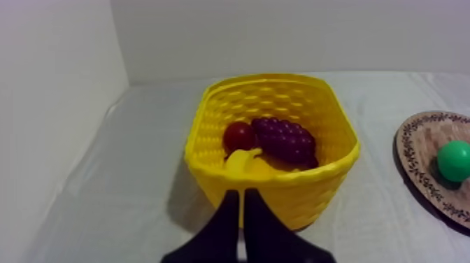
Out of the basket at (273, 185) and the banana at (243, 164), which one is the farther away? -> banana
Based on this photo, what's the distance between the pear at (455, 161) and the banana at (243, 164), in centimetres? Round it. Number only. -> 32
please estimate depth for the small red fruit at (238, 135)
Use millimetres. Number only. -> 412
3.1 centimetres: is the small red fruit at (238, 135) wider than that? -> yes
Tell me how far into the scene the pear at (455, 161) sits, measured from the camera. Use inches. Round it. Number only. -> 11
